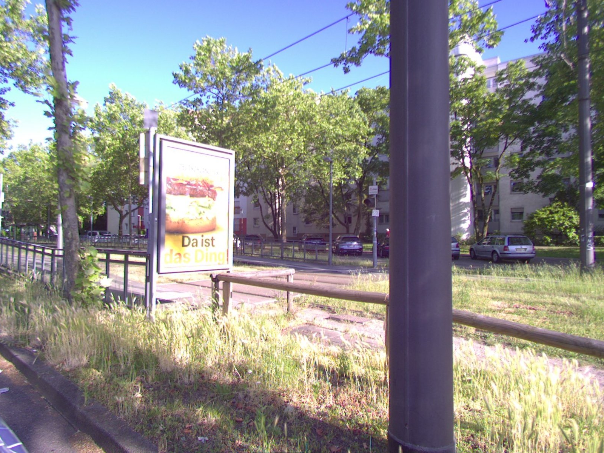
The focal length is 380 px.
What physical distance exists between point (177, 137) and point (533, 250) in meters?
19.6

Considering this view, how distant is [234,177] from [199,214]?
905mm

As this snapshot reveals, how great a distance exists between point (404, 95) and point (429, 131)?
0.92ft

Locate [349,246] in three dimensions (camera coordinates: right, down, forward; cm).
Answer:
(321, 134, 2601)

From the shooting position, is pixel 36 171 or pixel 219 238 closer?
pixel 219 238

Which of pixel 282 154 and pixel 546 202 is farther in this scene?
pixel 546 202

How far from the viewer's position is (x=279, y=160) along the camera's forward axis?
107 ft

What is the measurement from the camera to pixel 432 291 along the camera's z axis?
28.1ft

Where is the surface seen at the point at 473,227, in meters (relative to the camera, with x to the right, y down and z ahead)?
(17.53, 0.15, 39.64)

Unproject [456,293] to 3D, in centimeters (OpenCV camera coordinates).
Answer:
(329, 140, 822)

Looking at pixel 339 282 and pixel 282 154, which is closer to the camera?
pixel 339 282

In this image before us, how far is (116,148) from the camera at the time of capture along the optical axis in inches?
1100

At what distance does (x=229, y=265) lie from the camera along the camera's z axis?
615 centimetres

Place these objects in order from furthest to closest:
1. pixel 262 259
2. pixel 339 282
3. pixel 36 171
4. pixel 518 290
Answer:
pixel 36 171, pixel 262 259, pixel 339 282, pixel 518 290

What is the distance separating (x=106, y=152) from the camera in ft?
91.6

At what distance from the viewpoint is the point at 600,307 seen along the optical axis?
6.45 metres

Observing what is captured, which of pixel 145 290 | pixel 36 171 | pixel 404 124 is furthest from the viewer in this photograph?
pixel 36 171

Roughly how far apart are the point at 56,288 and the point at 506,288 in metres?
10.6

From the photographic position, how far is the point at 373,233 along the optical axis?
4738cm

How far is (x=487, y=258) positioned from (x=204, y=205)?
19.8 meters

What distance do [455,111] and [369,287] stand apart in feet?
24.1

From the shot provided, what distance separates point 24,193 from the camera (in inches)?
1874

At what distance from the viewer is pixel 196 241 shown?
566 cm
